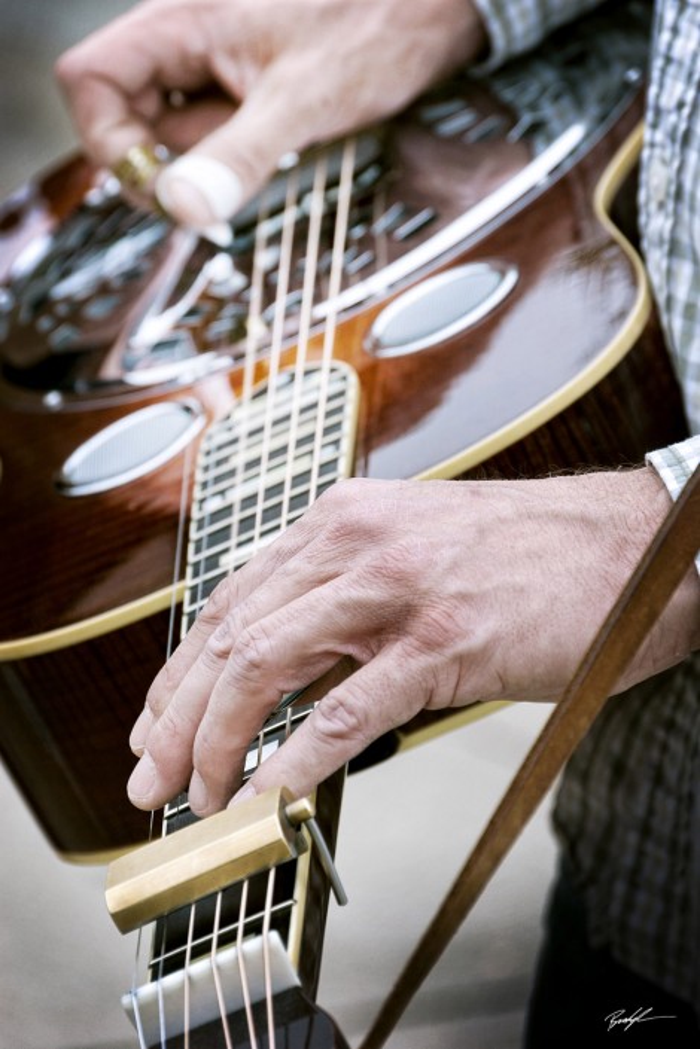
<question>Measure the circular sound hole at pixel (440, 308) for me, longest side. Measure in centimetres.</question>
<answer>It measures roughly 6.7cm.</answer>
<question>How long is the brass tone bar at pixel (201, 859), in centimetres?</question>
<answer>It measures roughly 6.5cm.</answer>
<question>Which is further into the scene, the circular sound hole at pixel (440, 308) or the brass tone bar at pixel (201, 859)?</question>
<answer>I'd go with the circular sound hole.</answer>
